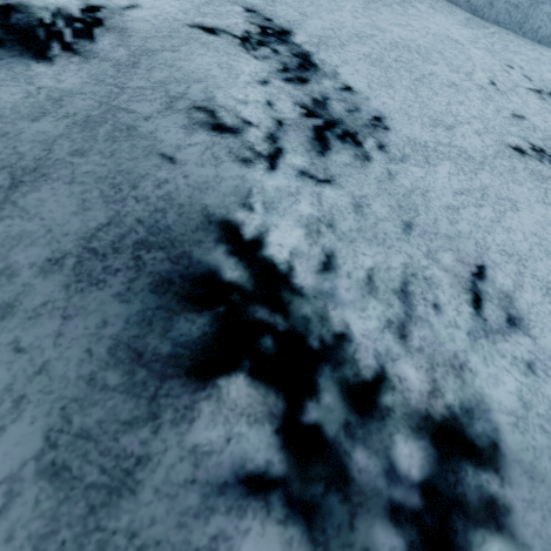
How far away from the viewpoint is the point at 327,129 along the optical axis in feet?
3.22

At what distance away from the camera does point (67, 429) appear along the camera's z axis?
518mm

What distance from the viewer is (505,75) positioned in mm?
1718

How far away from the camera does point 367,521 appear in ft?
1.70

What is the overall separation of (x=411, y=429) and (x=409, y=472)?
60 mm

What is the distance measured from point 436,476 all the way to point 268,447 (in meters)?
0.25

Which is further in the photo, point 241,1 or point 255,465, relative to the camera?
point 241,1

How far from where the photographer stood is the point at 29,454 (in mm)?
500

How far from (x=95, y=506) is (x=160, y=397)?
14 cm

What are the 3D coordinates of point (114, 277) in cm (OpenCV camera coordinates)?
(-26, 0, 63)

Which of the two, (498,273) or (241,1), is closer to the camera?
(498,273)

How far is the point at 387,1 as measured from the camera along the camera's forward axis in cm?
203

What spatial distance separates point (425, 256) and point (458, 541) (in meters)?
0.49

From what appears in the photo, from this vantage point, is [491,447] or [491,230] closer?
[491,447]

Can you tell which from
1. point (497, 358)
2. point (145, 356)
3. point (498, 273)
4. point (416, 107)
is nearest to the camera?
point (145, 356)

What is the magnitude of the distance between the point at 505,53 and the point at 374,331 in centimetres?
222

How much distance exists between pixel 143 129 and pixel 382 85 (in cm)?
88

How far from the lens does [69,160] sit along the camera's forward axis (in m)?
0.72

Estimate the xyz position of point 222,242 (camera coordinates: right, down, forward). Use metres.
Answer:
(-0.10, -0.06, 0.69)

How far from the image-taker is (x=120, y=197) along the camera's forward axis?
698 millimetres

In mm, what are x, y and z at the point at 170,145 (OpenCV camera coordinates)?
(-226, -285, 794)

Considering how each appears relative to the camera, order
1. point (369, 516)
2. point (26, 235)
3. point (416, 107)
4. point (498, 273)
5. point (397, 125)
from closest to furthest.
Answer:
1. point (369, 516)
2. point (26, 235)
3. point (498, 273)
4. point (397, 125)
5. point (416, 107)

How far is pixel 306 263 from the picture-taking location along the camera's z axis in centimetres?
70
